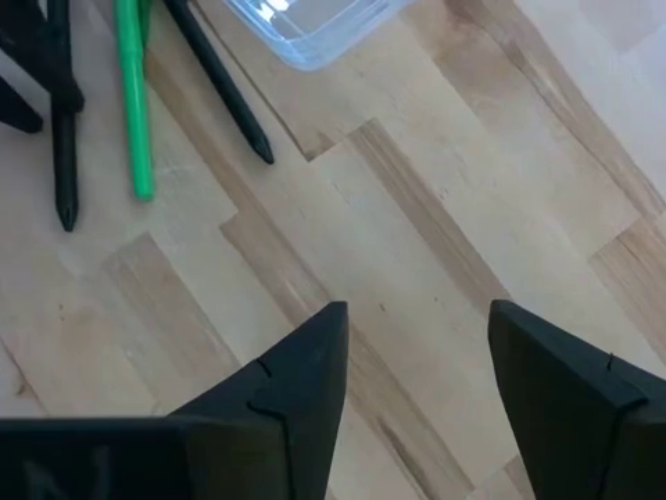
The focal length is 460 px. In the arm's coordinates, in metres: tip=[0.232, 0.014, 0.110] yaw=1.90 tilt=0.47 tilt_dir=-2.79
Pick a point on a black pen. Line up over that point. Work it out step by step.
Black pen: pixel (211, 57)
Where the gripper would land: (410, 311)
Offset right in the picture ~ -0.106 m
Offset up in the picture ~ 0.132 m
Picture right, in the arm's axes = (cos(yaw), sin(yaw)) = (cos(1.90), sin(1.90)) = (-0.323, 0.946)
Picture up, in the arm's axes = (-sin(yaw), cos(yaw)) = (-0.946, -0.323)
Move = offset right * picture right + offset up * picture up = -0.106 * (-0.323, 0.946) + 0.132 * (-0.946, -0.323) = (-0.091, -0.143) m
Target = tip + move = (0.232, 0.014) + (-0.091, -0.143) = (0.141, -0.129) m
Distance to move = sqrt((-0.091)**2 + (-0.143)**2) = 0.169 m
Lined up to begin with (within 0.02 m)? 0.169 >= 0.02, so no
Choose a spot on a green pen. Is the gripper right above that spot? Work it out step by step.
Green pen: pixel (131, 50)
Where the gripper would land: (410, 311)
Offset right in the picture ~ -0.145 m
Offset up in the picture ~ 0.132 m
Picture right, in the arm's axes = (cos(yaw), sin(yaw)) = (cos(1.90), sin(1.90)) = (-0.323, 0.946)
Picture up, in the arm's axes = (-sin(yaw), cos(yaw)) = (-0.946, -0.323)
Move = offset right * picture right + offset up * picture up = -0.145 * (-0.323, 0.946) + 0.132 * (-0.946, -0.323) = (-0.078, -0.180) m
Target = tip + move = (0.232, 0.014) + (-0.078, -0.180) = (0.154, -0.166) m
Distance to move = sqrt((-0.078)**2 + (-0.180)**2) = 0.196 m
Lined up (within 0.02 m)? 0.196 >= 0.02, so no
